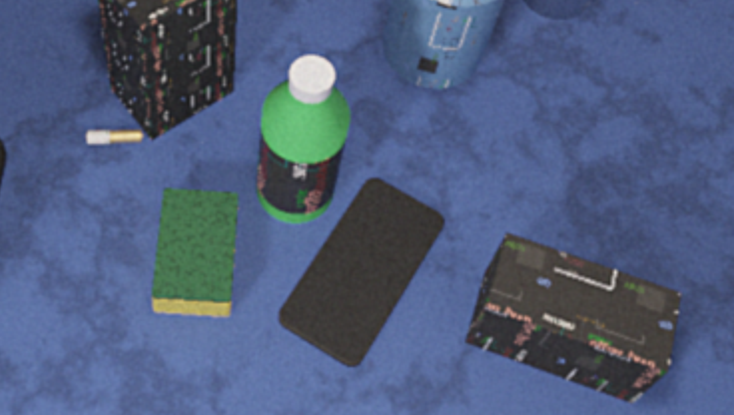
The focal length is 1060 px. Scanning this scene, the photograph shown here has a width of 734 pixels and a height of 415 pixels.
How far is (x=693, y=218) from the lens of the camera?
0.892 m

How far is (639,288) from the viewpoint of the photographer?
2.539 feet

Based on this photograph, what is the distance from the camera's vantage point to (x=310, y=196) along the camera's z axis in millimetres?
804

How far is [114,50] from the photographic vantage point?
2.638ft
